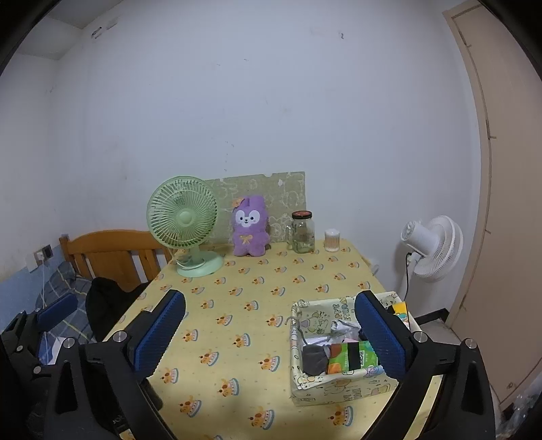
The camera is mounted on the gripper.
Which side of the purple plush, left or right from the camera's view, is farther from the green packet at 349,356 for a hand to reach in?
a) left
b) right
a)
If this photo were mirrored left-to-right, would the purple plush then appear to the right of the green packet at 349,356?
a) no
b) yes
b)
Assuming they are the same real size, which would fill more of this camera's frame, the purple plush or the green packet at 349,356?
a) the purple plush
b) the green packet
b)
